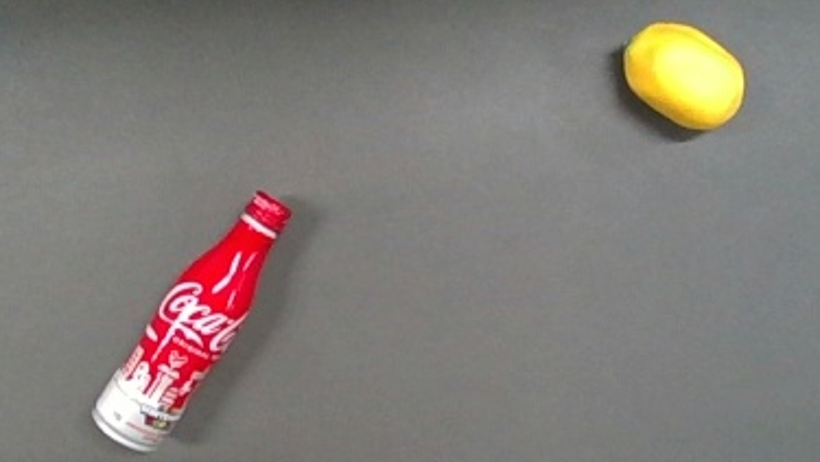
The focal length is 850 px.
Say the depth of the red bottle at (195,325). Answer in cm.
54.5 cm
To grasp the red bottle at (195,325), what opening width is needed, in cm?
5.3 cm
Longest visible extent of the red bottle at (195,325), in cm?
19.1 cm
